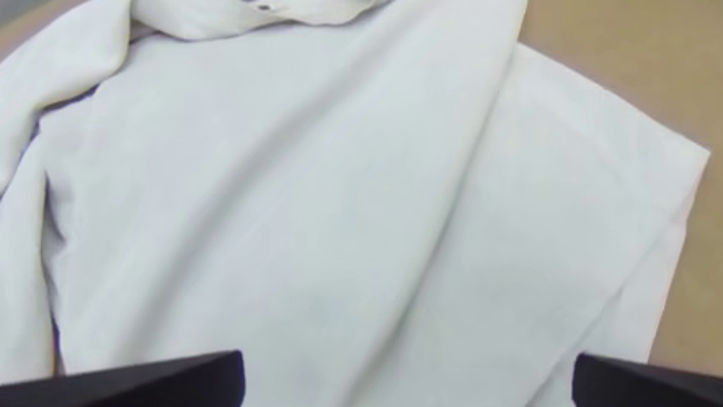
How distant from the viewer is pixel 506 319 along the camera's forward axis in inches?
10.93

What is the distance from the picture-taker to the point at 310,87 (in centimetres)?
33.6

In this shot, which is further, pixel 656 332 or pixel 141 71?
pixel 141 71

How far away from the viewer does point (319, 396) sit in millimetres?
255

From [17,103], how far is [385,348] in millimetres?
274

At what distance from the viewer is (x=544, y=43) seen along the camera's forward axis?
0.400m

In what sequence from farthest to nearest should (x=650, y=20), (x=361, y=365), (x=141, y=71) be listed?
(x=650, y=20), (x=141, y=71), (x=361, y=365)

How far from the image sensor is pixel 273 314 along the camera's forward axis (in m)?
0.275

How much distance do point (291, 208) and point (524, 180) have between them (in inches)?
5.43

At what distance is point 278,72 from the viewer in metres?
0.351

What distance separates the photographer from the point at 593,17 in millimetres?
423

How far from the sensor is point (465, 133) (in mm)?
324

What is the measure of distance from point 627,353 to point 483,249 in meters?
0.097

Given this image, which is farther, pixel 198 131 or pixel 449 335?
pixel 198 131

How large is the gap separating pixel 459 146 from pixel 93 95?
0.232m

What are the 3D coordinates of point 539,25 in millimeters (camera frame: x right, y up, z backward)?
(137, 141, -411)

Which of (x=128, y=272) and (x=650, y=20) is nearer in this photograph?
(x=128, y=272)

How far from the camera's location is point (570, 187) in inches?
12.77

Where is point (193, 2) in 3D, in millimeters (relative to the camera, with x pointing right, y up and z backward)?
(-120, 142, -368)

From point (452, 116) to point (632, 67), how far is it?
17.3cm

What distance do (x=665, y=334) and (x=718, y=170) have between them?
144 mm

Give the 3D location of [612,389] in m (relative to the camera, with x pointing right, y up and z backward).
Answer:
(0.044, -0.033, -0.088)

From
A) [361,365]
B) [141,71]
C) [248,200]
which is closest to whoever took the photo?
[361,365]
